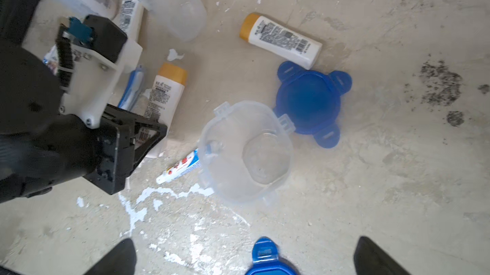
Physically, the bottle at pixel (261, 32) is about 0.118 meters in length.
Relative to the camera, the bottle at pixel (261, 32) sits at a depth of 0.333 meters.
